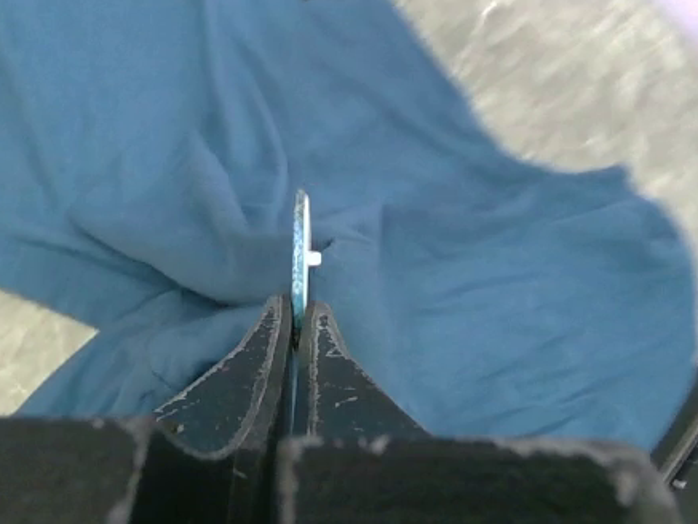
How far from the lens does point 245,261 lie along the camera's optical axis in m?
0.355

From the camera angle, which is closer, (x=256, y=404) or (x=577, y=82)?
(x=256, y=404)

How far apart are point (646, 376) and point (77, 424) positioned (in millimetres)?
438

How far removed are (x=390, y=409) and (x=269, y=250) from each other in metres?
0.280

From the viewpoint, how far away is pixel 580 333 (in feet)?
1.363

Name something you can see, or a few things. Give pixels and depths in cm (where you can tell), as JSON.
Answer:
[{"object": "shirt", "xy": [141, 93], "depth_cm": 37.8}, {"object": "brooch", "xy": [301, 245]}]

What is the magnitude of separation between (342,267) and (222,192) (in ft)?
0.276

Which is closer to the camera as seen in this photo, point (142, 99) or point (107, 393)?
point (107, 393)

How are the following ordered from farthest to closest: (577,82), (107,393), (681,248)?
1. (577,82)
2. (681,248)
3. (107,393)

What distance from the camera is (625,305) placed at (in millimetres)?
437

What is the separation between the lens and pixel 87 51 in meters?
0.377

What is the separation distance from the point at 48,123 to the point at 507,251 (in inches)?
11.73

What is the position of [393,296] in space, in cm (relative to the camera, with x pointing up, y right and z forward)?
(-2.1, 2.7, 38.3)

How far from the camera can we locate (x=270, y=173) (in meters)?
0.387

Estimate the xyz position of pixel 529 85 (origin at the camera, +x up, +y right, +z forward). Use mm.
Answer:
(146, 149, 515)

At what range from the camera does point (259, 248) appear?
359 mm

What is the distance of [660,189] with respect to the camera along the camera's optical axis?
518 millimetres

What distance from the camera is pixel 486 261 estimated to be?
1.369 ft
